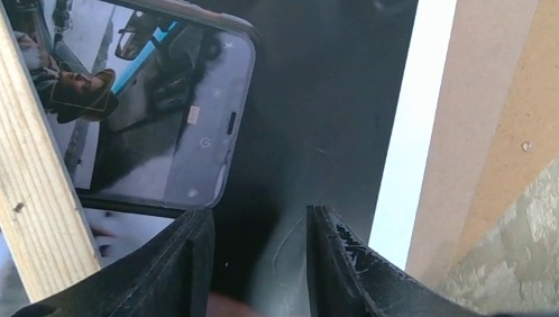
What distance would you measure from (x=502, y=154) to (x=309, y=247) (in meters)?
0.099

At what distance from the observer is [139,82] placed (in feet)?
0.496

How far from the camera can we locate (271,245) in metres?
0.164

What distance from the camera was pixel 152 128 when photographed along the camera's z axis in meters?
0.152

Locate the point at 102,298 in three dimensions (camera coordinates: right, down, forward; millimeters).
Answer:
(-29, 23, 80)

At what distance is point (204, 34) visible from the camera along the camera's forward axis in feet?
0.522

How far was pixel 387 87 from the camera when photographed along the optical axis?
0.603 ft

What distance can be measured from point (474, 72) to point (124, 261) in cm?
16.2

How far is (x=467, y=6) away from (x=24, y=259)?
0.187 metres

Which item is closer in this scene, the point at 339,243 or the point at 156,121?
the point at 339,243

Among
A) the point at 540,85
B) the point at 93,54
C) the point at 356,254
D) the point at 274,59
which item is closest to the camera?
the point at 356,254

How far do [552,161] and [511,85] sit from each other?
0.042 meters

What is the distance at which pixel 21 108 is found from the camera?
0.119 meters

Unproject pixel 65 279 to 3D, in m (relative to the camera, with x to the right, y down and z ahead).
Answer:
(-0.054, 0.030, 0.123)

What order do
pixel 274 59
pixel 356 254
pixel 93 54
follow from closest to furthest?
pixel 356 254, pixel 93 54, pixel 274 59

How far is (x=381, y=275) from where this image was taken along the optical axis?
9.2 cm

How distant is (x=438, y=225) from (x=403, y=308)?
123 millimetres

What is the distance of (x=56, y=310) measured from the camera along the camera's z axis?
0.074 m

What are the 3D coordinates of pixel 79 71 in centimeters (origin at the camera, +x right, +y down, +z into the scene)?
(-6.0, -2.6, 14.4)

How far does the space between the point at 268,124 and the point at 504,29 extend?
0.119 meters

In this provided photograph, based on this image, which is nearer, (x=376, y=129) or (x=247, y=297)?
(x=247, y=297)

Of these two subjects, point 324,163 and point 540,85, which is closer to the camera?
point 324,163

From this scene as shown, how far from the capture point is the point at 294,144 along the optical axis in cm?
16.9
